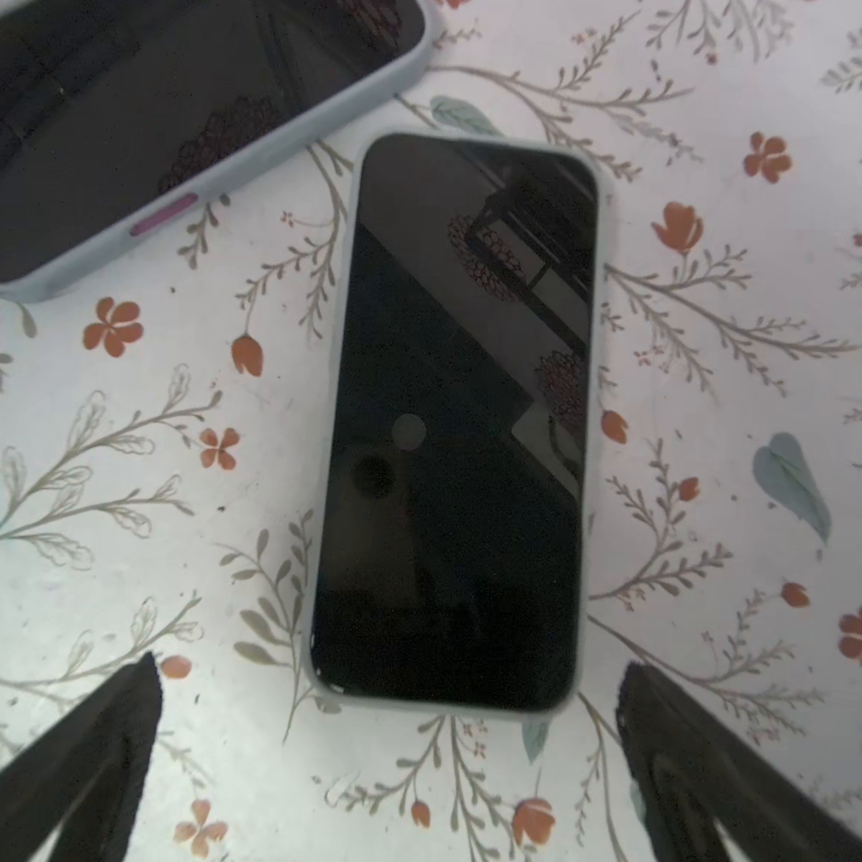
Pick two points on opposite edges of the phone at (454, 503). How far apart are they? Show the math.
True size ≈ 15.1 cm
Endpoints: (437, 703), (487, 138)
Apparent size = √((487 - 437)² + (703 - 138)²) = 567 px
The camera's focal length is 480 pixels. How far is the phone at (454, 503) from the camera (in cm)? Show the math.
Distance from the camera = focal length × true size / apparent size = 480 × 15.1 / 567 = 12.8 cm
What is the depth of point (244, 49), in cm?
14.2
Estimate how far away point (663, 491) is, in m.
0.14
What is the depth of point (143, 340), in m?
0.14
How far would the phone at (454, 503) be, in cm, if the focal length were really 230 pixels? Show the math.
Distance from the camera = focal length × true size / apparent size = 230 × 15.1 / 567 = 6.1 cm
